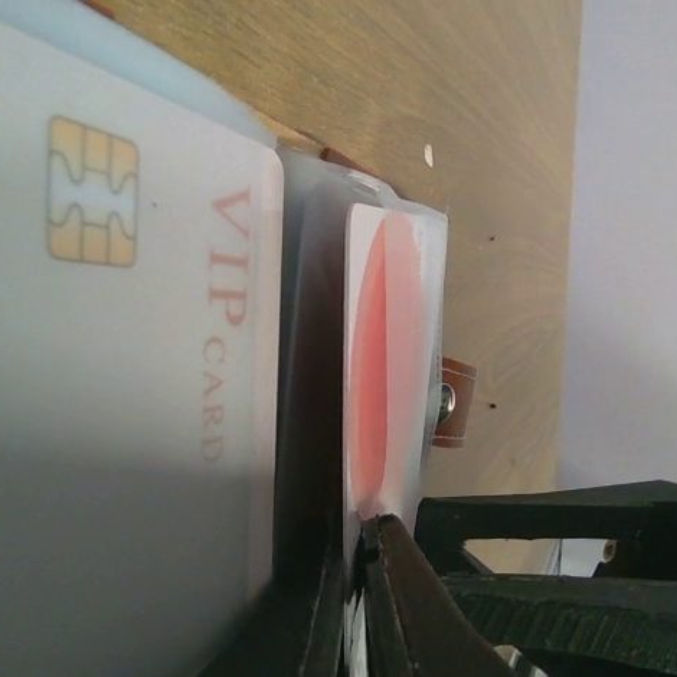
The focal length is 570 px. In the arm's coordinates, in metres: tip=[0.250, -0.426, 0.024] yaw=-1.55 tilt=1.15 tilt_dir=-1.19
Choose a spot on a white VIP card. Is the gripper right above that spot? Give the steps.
White VIP card: pixel (126, 402)
Where the gripper would land: (346, 552)
Gap right in the image ≈ -0.042 m
Gap up in the image ≈ 0.034 m
Image right, in the arm's axes = (cos(yaw), sin(yaw)) = (cos(-1.55), sin(-1.55)) = (0.021, -1.000)
Image up, in the arm's axes = (-sin(yaw), cos(yaw)) = (1.000, 0.021)
Move = gap right * image right + gap up * image up = -0.042 * (0.021, -1.000) + 0.034 * (1.000, 0.021) = (0.033, 0.043) m
Goal = tip + move = (0.250, -0.426) + (0.033, 0.043) = (0.283, -0.383) m
Distance to move = sqrt(0.033^2 + 0.043^2) = 0.054 m
Lined up (within 0.02 m)? 0.054 >= 0.02, so no
